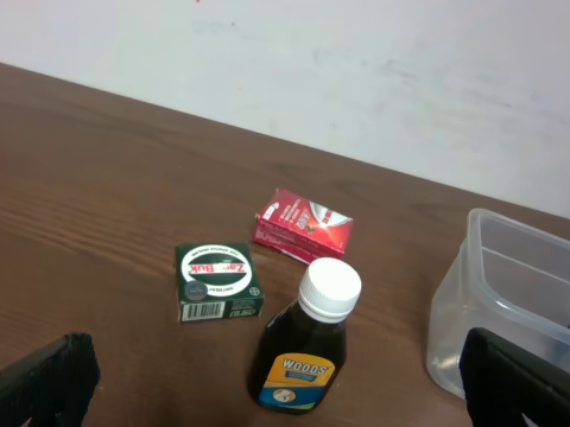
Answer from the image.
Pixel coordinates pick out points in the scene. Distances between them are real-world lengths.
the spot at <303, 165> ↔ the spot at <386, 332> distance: 28.4 cm
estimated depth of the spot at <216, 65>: 54.7 cm
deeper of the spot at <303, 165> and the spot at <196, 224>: the spot at <303, 165>
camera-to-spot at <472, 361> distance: 9.3 cm
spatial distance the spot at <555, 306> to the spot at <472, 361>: 29.3 cm
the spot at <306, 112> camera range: 56.9 cm
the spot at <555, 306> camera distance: 32.2 cm
